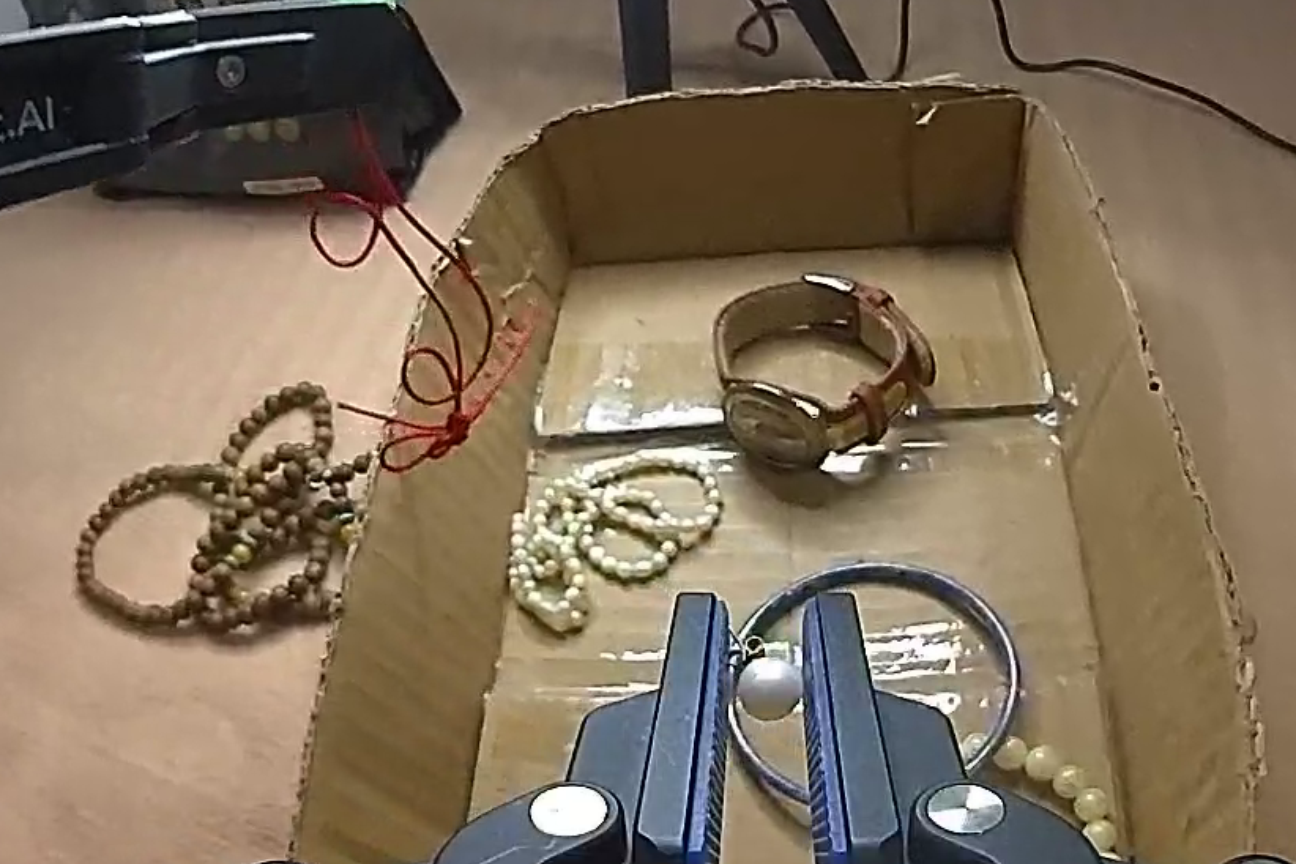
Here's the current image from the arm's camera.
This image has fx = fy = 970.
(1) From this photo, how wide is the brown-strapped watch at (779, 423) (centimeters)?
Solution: 5.8 cm
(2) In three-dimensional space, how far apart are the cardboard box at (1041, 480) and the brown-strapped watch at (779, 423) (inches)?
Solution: 2.9 in
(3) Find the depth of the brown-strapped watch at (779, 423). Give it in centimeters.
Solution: 26.1 cm
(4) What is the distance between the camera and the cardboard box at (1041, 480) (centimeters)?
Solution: 26.1 cm
